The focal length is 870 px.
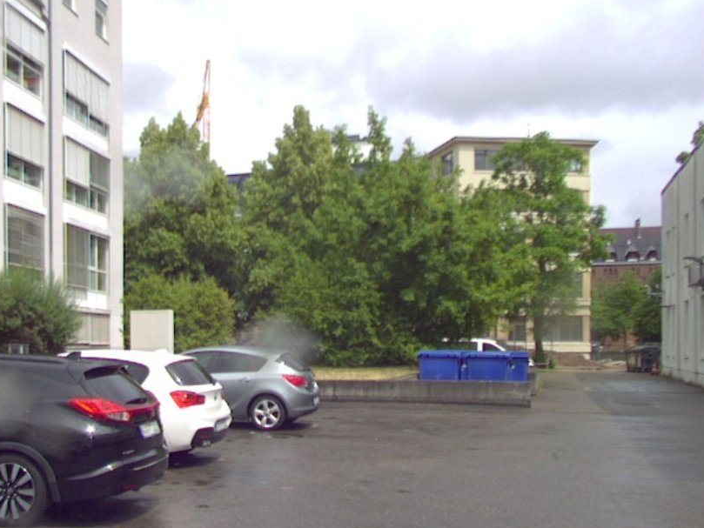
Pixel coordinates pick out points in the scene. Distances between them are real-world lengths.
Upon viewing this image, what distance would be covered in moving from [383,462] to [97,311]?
23620mm

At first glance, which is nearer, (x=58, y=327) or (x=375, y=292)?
(x=58, y=327)

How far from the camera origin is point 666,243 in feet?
147

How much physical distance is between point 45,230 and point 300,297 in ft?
29.4

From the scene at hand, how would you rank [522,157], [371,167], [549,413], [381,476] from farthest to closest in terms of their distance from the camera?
[522,157] → [371,167] → [549,413] → [381,476]

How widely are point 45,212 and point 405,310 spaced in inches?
499

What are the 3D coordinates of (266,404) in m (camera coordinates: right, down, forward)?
(-1.51, 2.41, 15.18)

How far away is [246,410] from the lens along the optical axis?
600 inches

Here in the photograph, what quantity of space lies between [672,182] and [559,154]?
52.9ft

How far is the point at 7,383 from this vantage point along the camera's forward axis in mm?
6967

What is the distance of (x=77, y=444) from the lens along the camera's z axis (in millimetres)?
6825

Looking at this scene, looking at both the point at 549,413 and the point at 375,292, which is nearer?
the point at 549,413

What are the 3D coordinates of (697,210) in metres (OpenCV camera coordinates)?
(12.77, -1.86, 35.54)

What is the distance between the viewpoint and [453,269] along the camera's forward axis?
2944 centimetres

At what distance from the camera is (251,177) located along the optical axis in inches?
2252

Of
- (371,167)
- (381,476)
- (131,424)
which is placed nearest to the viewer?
(131,424)

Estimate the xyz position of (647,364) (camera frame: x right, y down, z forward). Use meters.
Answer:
(15.39, 5.29, 48.81)

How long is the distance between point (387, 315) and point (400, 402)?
9.70 meters

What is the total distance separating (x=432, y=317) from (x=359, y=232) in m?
3.76

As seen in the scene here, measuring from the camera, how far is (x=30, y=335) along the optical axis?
17.5m

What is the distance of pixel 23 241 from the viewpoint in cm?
2702

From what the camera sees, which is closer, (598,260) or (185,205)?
(185,205)

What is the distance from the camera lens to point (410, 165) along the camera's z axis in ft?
106
